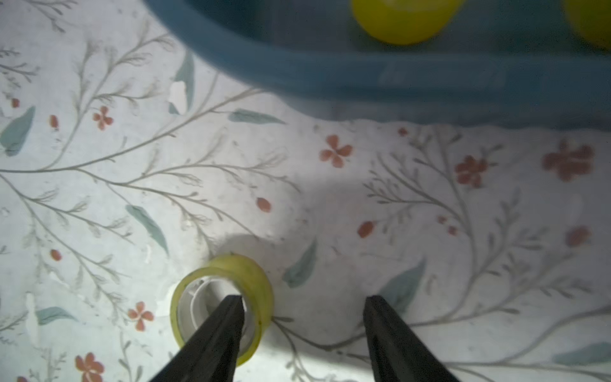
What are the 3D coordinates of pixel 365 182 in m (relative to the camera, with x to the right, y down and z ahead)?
(0.030, -0.002, 0.100)

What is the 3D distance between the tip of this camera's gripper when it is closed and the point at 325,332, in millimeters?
20

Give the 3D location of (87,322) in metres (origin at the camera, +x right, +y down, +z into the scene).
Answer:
(-0.126, 0.074, 0.124)

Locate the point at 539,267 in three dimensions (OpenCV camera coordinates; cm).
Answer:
(10.0, 3.1, 9.0)

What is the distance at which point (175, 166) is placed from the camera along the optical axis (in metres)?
0.114

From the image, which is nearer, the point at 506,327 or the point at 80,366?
the point at 506,327

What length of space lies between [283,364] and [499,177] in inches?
5.08

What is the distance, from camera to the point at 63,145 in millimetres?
125

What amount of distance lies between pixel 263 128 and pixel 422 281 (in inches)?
3.94

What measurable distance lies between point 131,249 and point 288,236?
0.090 metres

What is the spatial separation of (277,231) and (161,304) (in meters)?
0.077

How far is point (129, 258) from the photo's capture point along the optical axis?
0.392 ft

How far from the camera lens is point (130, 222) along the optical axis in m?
0.119

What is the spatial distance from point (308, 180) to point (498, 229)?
8.5 cm

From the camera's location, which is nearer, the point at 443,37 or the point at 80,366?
the point at 443,37

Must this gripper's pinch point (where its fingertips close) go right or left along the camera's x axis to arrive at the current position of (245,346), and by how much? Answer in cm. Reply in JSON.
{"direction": "left", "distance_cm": 2.8}

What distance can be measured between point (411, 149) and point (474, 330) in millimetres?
79

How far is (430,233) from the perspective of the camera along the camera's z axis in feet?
0.315

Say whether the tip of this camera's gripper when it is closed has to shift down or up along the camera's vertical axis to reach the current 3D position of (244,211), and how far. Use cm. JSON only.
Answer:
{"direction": "up", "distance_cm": 4.0}

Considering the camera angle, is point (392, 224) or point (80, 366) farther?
point (80, 366)

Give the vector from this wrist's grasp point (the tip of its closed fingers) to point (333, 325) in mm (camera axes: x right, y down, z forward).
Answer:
(15, 11, 8)

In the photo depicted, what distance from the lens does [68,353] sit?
127 millimetres

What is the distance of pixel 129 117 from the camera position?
0.118 metres

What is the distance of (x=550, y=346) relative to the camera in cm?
8.9

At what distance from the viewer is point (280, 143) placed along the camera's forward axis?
0.105 meters
